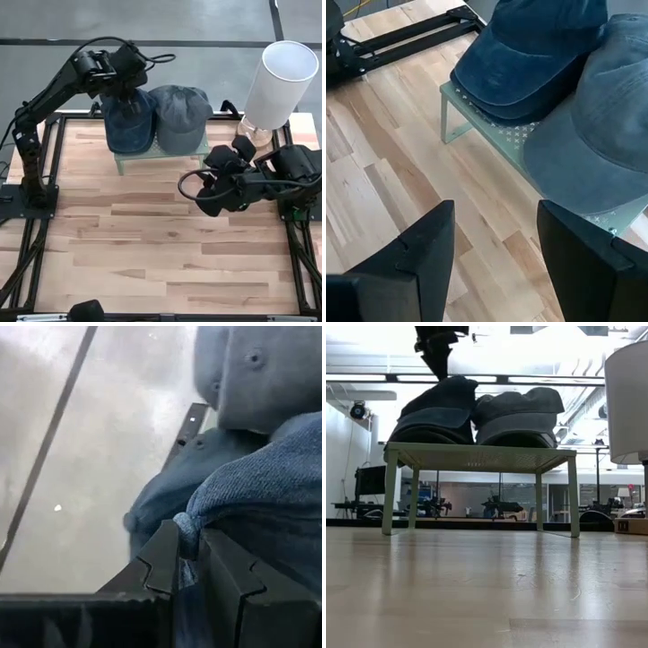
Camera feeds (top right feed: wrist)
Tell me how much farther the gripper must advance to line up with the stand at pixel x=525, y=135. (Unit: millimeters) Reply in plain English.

For the fingertips to be even with the stand at pixel x=525, y=135, the arm must advance 302 millimeters.

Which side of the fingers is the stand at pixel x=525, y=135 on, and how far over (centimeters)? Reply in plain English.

In the left-right direction, the stand at pixel x=525, y=135 is displaced from the claw by 6.4 centimeters to the right.

